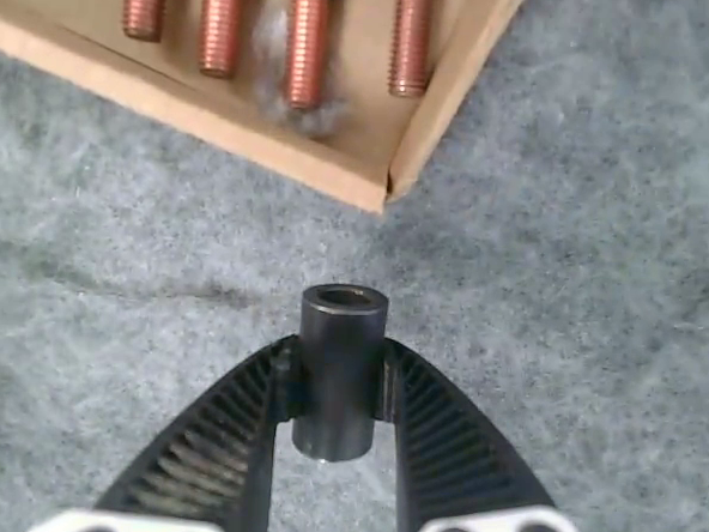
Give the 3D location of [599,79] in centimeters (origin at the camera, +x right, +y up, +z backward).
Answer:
(6.5, 5.0, -14.3)

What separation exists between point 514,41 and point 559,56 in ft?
0.042

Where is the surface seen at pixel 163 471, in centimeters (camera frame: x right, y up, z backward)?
(-3.1, -3.3, -8.8)

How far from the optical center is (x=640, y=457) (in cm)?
15.6

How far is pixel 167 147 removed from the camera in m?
0.153

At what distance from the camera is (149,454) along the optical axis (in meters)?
0.091

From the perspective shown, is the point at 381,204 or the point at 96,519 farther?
the point at 381,204

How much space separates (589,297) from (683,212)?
34mm

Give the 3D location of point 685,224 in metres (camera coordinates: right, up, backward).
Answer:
(0.092, 0.011, -0.147)

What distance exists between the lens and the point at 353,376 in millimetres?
119

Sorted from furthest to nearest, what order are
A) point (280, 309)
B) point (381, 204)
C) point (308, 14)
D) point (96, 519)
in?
point (280, 309) → point (308, 14) → point (381, 204) → point (96, 519)

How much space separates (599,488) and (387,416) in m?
0.083

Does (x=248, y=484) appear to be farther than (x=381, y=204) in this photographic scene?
No

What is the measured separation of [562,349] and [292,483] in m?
0.089

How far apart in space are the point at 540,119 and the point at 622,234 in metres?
0.039

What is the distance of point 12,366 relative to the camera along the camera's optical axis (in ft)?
0.537

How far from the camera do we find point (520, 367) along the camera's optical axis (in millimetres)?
156

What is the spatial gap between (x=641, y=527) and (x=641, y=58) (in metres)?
0.135

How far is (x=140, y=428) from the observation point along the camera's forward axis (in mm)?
164

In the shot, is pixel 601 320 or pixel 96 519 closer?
pixel 96 519

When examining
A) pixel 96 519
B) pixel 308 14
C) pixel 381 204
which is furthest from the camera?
pixel 308 14

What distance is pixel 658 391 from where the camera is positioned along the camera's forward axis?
154 mm

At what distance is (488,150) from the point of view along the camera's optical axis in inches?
5.80
